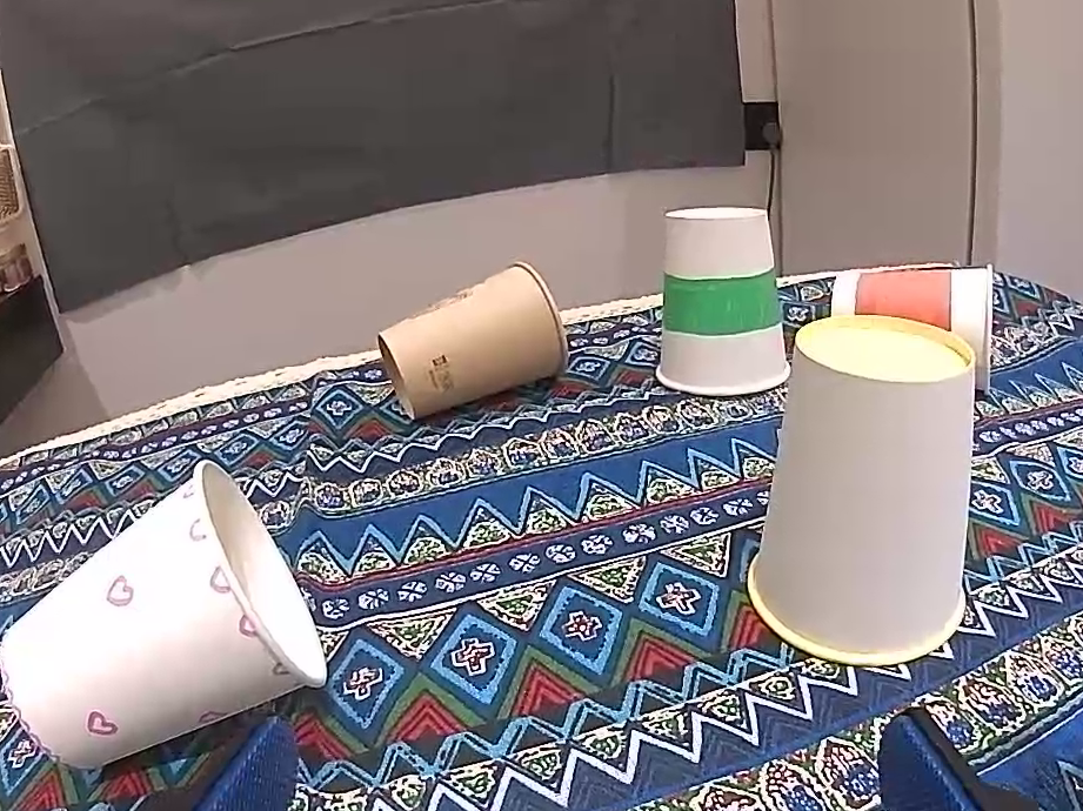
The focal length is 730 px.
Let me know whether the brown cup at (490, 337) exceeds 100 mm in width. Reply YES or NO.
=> NO
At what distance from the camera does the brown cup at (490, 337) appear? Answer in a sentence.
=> The camera's distance to the brown cup at (490, 337) comes out to 362 mm.
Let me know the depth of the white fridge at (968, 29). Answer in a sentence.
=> From the viewpoint of this photo, the white fridge at (968, 29) is 657 mm away.
